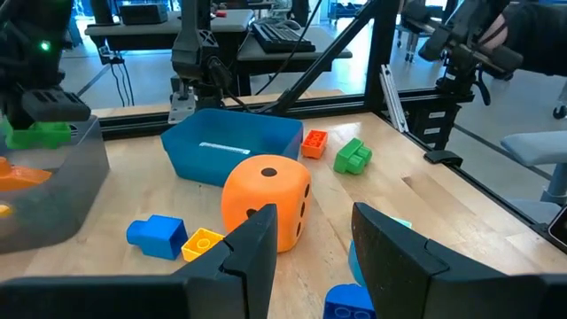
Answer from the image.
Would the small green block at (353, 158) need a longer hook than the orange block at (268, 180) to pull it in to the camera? yes
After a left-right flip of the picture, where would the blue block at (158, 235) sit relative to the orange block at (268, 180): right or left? right
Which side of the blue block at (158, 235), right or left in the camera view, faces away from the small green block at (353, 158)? left
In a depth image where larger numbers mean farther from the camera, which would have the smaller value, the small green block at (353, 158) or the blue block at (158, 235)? the blue block
